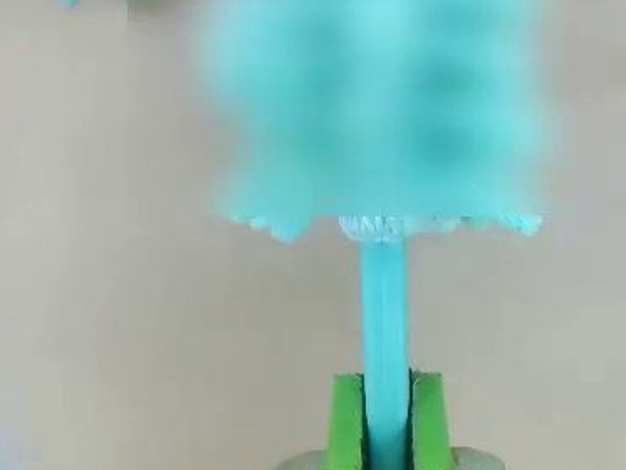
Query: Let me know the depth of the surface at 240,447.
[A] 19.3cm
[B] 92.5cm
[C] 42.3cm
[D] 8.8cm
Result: C
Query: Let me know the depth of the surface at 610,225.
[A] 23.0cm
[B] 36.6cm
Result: B
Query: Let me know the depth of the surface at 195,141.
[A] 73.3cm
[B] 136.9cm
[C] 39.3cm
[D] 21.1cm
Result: C
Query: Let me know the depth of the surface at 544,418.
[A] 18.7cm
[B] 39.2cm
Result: B
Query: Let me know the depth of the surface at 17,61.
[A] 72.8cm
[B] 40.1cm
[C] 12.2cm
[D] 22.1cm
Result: B
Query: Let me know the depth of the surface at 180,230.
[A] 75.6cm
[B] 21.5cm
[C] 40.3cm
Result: C
